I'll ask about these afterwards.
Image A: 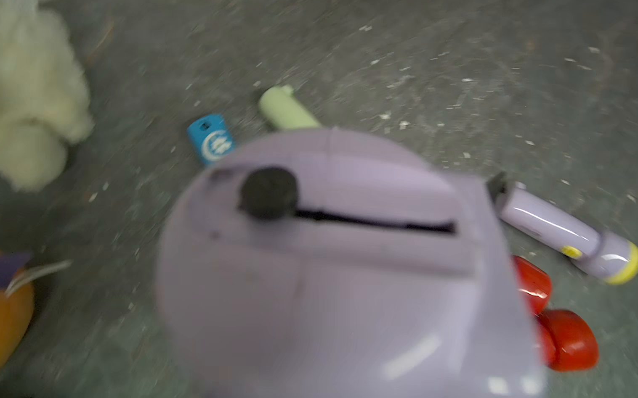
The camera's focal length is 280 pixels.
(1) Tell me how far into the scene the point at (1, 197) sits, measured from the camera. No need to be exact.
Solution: 29 cm.
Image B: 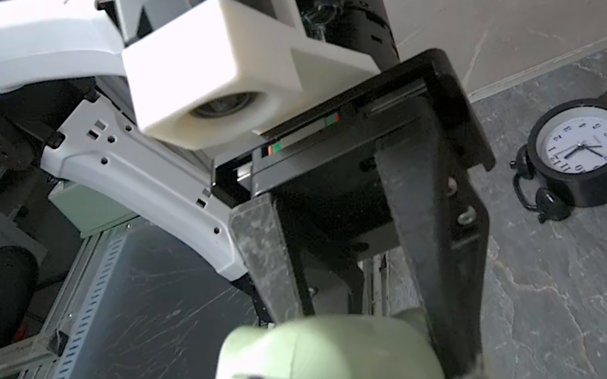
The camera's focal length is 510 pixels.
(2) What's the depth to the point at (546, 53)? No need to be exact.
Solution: 68 cm.
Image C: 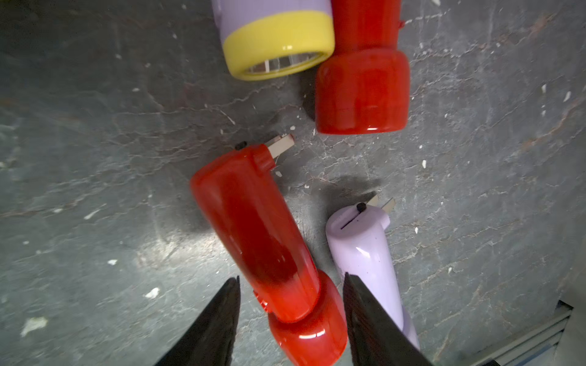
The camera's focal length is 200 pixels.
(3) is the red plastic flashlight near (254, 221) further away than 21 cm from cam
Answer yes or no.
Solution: No.
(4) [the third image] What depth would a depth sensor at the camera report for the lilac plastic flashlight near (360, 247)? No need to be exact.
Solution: 12 cm.
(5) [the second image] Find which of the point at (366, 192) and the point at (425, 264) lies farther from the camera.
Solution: The point at (366, 192).
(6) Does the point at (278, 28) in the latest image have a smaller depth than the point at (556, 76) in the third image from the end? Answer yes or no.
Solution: Yes.
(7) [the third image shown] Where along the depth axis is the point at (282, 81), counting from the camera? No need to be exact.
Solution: 11 cm.
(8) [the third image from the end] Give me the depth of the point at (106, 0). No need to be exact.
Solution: 36 cm.
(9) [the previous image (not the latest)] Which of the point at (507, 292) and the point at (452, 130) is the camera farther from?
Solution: The point at (507, 292).
